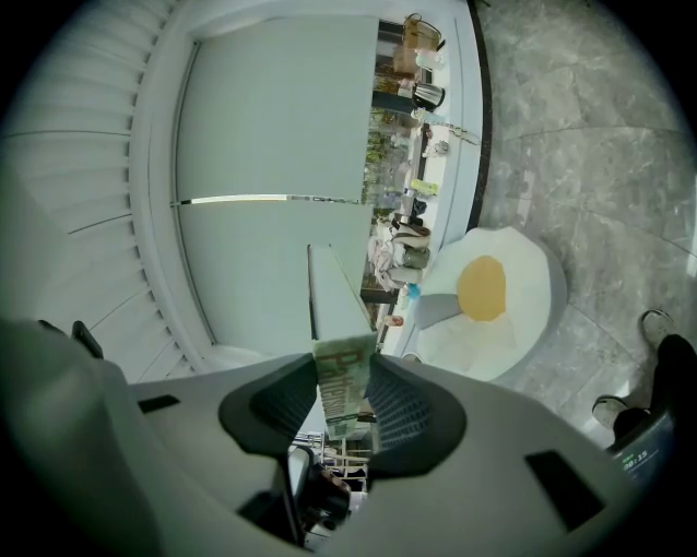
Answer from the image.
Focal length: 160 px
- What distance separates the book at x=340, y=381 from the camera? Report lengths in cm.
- Around 10.3 centimetres
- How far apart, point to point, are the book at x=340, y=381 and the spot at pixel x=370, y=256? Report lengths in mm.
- Around 1599 millimetres
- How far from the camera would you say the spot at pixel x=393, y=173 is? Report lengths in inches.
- Around 54.4 inches
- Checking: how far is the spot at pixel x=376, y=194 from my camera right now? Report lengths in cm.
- Around 148.9 centimetres
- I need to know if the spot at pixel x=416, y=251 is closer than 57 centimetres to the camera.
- No
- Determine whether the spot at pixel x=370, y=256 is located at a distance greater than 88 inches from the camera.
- No
